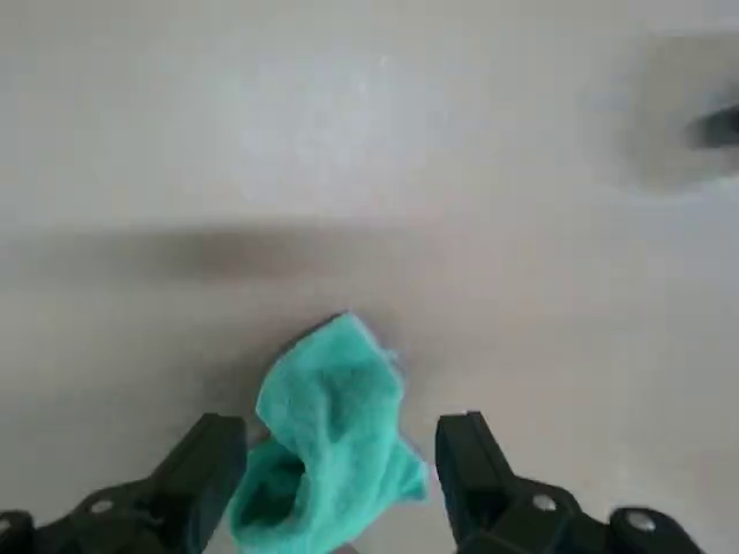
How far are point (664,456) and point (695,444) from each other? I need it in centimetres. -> About 2.7 cm.
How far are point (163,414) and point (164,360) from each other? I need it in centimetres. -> About 3.2 cm.
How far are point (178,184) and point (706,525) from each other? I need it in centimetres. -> About 45.9 cm.
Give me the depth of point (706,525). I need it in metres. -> 0.355 m or so.
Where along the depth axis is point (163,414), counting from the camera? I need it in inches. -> About 9.8 in.
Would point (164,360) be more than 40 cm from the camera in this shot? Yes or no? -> no
